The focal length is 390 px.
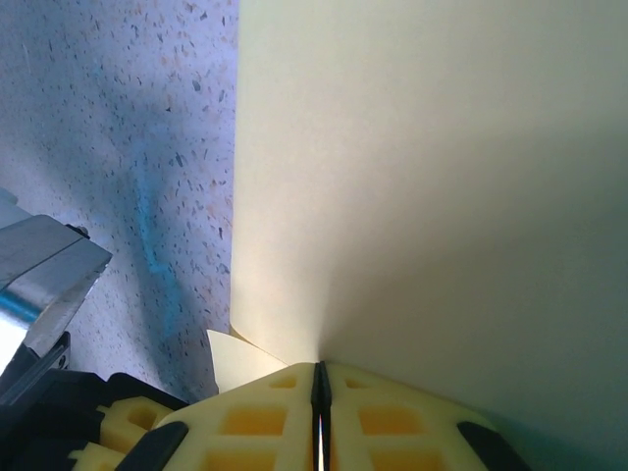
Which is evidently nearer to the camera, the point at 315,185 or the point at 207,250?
the point at 315,185

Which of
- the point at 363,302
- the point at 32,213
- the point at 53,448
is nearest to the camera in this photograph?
the point at 363,302

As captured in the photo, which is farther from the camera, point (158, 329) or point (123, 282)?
point (123, 282)

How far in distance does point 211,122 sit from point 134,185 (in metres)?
0.069

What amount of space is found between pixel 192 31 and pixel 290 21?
4.3 centimetres

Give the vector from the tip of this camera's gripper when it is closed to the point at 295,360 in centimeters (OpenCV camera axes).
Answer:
(-0.6, -0.4, 0.5)

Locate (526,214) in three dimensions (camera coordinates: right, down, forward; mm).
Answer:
(28, -3, 51)

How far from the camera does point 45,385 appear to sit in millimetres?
131

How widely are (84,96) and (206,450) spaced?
0.179 meters

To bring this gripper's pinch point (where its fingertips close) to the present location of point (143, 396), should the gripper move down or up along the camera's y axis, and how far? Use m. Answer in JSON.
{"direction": "down", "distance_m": 0.026}

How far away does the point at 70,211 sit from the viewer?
246 mm

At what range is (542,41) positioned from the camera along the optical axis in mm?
46

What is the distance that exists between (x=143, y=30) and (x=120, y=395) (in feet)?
0.417

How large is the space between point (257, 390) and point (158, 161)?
9.5 cm

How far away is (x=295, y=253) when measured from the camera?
87 mm

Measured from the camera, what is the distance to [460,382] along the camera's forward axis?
6.4 cm

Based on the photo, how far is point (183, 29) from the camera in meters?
0.106

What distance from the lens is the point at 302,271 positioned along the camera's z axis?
8.7cm

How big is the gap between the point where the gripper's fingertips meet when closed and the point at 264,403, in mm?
26

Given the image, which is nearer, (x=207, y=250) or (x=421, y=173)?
(x=421, y=173)

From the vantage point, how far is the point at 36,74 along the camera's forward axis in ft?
0.742

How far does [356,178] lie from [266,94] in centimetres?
3.1

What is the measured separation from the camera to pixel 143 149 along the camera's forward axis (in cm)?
14.2

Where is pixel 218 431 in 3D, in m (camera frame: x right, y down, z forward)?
(-0.016, 0.031, 0.061)

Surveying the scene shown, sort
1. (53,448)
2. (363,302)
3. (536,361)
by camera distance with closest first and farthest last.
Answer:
(536,361) < (363,302) < (53,448)

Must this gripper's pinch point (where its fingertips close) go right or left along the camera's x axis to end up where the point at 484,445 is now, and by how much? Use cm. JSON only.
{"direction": "right", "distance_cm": 2.3}

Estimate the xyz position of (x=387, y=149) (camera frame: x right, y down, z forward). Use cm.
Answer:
(1.2, -1.5, 6.4)
